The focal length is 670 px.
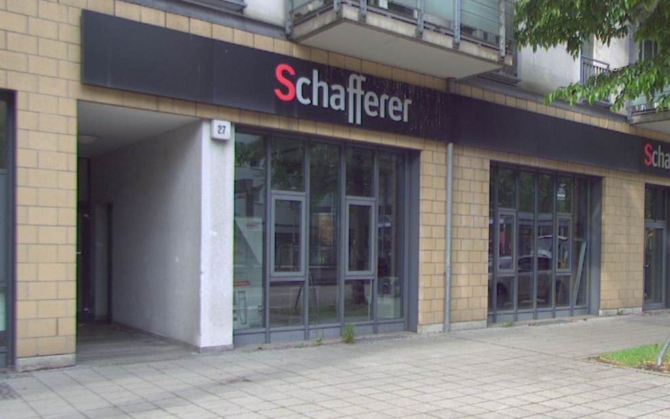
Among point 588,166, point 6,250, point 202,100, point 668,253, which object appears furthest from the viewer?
point 668,253

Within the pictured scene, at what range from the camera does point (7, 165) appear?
8086 millimetres

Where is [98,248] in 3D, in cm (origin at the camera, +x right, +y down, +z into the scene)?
(-439, 74, 1316)

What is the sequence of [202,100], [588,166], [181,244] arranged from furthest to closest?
1. [588,166]
2. [181,244]
3. [202,100]

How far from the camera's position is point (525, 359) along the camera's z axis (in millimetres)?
8468

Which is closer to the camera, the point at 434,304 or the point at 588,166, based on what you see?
the point at 434,304

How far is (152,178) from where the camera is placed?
34.7 feet

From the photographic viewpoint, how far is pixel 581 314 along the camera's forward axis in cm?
1396

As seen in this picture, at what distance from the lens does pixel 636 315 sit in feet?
44.8

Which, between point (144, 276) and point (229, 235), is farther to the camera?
point (144, 276)

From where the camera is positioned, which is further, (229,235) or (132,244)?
(132,244)

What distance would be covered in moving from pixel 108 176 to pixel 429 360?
277 inches

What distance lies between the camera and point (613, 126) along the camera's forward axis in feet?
46.4

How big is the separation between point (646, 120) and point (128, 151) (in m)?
10.7

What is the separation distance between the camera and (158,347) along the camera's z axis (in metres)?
9.28

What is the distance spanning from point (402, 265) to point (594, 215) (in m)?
5.42

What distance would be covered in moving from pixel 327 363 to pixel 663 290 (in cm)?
1147

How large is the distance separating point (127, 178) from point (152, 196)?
122 cm

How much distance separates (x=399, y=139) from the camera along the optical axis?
10.8m

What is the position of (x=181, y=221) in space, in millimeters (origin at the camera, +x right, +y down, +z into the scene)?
(-2092, 185, 9587)

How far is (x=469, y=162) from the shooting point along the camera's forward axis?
459 inches

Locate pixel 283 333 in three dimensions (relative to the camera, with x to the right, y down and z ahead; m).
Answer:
(-0.75, 1.76, 9.93)

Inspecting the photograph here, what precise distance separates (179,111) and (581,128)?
8321 millimetres
